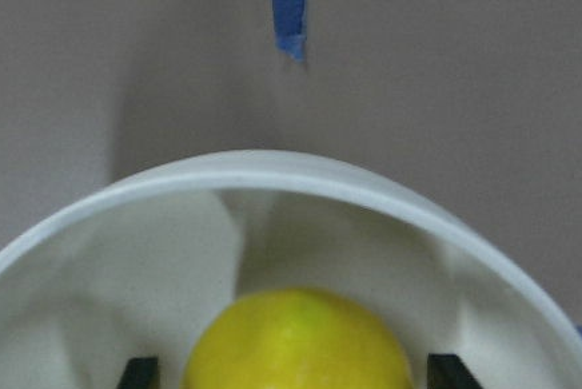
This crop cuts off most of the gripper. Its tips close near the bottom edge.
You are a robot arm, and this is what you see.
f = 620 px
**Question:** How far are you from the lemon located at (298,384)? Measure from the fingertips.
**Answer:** 0.4 inches

